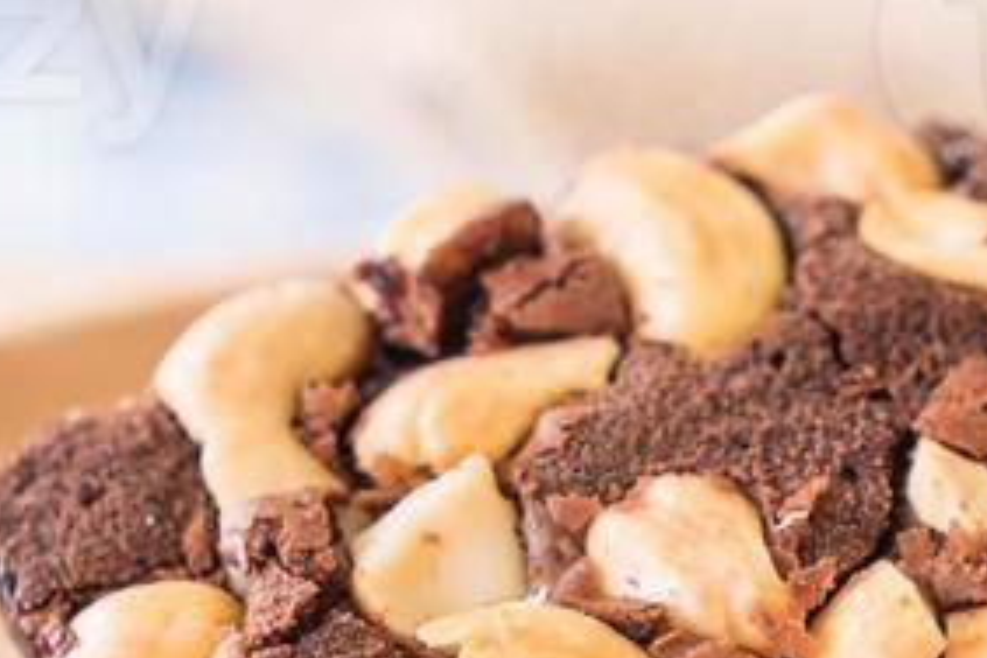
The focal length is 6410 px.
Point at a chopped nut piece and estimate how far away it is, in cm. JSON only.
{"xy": [474, 404], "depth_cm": 41.7}
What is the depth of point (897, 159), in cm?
43.8
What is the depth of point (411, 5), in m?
0.541
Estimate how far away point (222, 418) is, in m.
0.419
